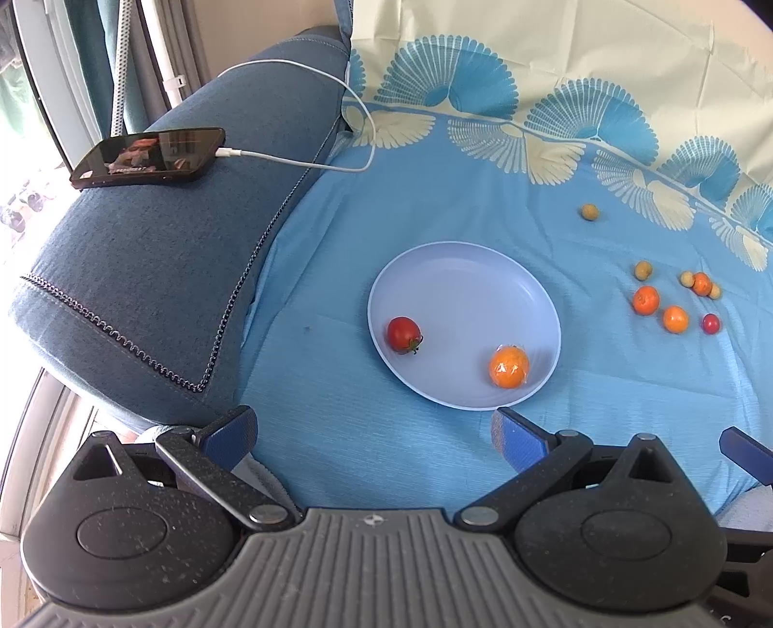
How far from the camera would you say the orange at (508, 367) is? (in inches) Approx. 12 in.
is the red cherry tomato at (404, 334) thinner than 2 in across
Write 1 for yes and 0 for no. 1
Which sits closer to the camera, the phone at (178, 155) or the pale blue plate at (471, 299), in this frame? The phone.
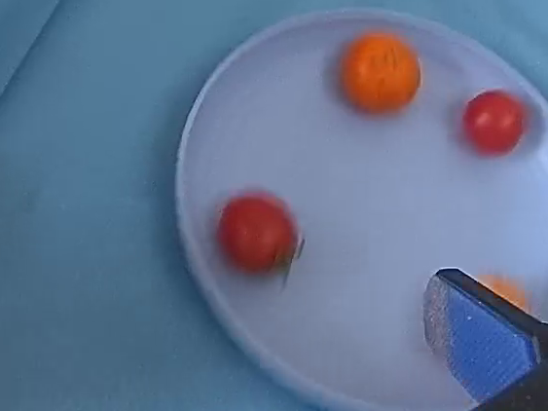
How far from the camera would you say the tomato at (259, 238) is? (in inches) Approx. 11 in.
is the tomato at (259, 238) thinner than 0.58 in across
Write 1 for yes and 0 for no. 0
